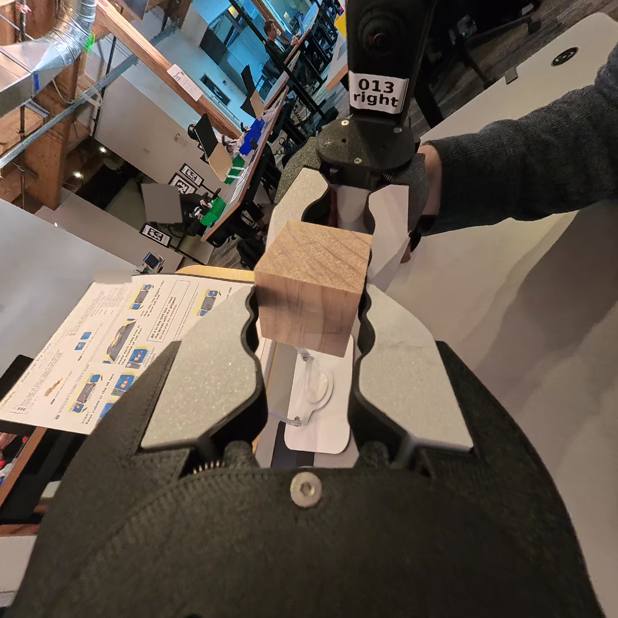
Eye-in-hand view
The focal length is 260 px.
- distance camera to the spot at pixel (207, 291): 48 cm
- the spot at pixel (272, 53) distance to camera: 340 cm
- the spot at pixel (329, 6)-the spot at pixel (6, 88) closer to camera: the spot at pixel (6, 88)
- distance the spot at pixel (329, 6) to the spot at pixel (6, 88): 486 cm
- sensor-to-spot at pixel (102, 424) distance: 6 cm
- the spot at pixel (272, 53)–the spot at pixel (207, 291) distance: 443 cm
